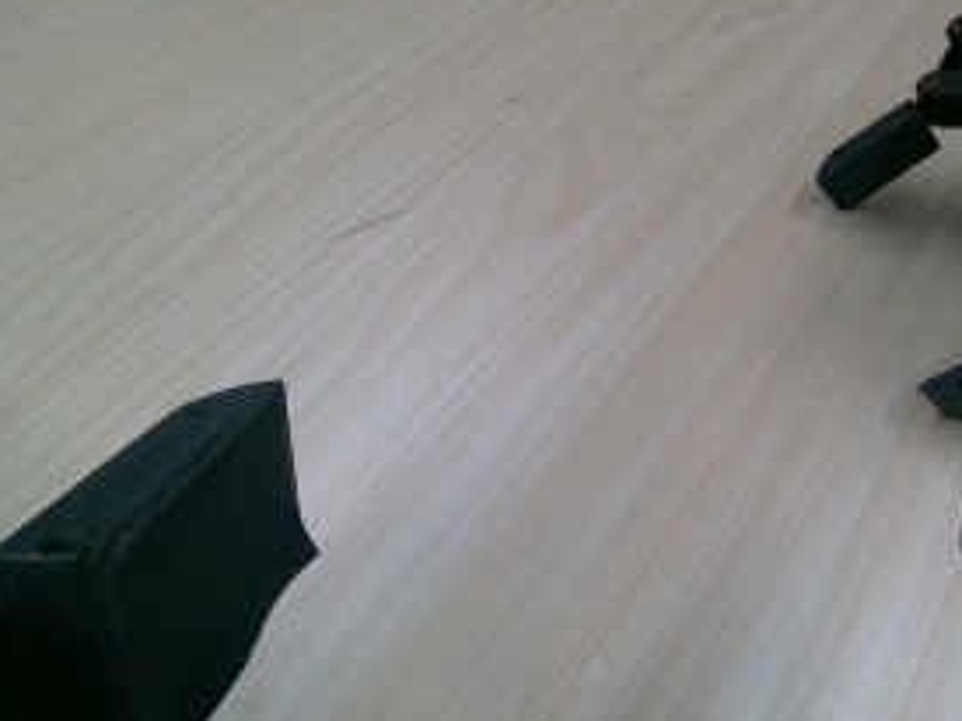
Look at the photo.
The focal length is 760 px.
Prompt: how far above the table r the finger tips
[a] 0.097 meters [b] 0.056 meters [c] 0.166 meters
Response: [a] 0.097 meters

